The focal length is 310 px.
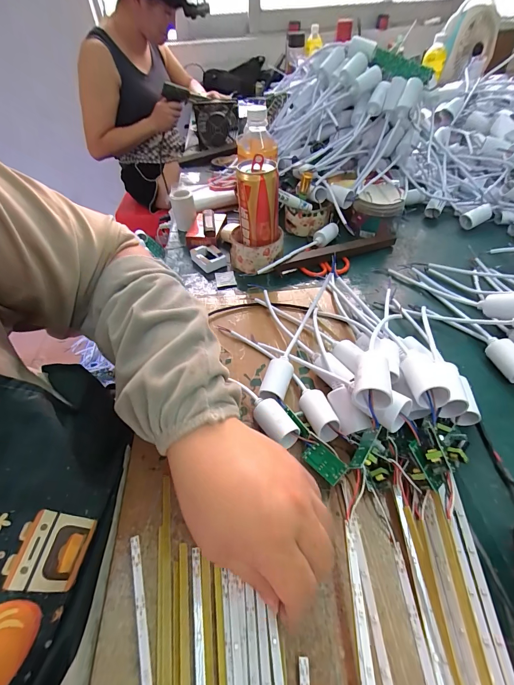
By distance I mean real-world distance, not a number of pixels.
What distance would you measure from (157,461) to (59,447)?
3.85 inches

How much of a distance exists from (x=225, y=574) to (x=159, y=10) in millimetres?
1392

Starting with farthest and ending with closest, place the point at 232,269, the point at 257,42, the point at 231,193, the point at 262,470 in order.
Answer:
the point at 257,42, the point at 231,193, the point at 232,269, the point at 262,470

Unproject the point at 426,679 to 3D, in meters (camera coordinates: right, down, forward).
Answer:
(0.105, 0.210, 0.193)

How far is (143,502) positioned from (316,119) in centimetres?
66.7

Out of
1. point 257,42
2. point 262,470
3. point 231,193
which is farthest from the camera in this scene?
point 257,42

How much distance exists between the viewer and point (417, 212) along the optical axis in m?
0.62

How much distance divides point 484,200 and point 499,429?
0.47 meters

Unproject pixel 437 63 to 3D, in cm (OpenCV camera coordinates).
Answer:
(56.8, -87.9, 97.5)

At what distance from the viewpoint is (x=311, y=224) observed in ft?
1.84

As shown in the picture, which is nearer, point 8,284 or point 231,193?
point 8,284

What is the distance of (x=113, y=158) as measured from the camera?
123.5cm

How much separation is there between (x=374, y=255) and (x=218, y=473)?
1.504 feet

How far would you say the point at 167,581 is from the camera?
23.3 centimetres

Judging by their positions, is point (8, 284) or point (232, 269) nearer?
point (8, 284)

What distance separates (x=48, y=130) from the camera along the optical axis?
4.162 feet

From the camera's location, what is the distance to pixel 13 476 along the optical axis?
20.1 cm

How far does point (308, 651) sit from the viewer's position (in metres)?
0.20

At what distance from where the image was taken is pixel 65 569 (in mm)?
208

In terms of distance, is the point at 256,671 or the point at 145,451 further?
the point at 145,451

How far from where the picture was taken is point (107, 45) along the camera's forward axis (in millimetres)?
980

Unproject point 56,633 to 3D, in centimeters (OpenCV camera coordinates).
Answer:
(-13.2, 19.1, 20.4)

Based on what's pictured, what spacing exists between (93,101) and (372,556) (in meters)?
1.51
